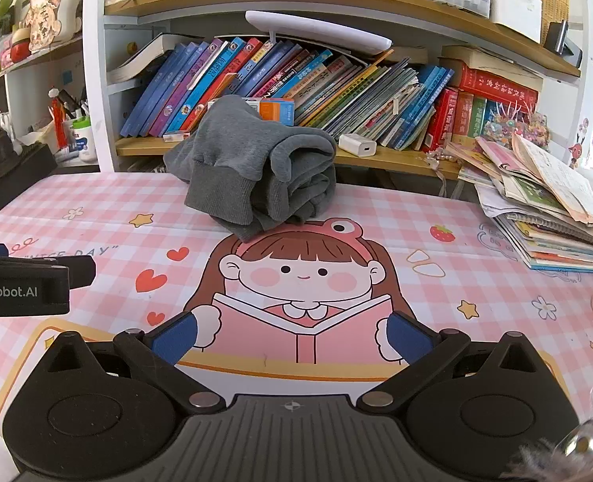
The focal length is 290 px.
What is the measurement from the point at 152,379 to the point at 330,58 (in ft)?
1.769

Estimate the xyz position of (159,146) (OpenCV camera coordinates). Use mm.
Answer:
(-251, -175, 484)

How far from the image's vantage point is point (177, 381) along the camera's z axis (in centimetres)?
6.0

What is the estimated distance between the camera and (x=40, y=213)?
1.165 ft

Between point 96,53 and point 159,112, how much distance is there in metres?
0.186

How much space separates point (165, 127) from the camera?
515 millimetres

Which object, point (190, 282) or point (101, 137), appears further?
point (101, 137)

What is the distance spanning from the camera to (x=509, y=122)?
421mm

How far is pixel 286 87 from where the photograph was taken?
46.7cm

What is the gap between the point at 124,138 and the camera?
52.6 cm

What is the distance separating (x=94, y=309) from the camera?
0.737 ft

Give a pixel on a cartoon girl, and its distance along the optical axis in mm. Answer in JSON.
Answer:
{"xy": [300, 280], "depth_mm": 281}

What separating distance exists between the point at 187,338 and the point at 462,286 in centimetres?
28.3

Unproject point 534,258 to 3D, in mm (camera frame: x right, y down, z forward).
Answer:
(329, 23, 308)

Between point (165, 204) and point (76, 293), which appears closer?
point (76, 293)

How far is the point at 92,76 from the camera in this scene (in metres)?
0.372

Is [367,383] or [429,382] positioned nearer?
[429,382]

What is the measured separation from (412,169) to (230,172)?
0.327 m
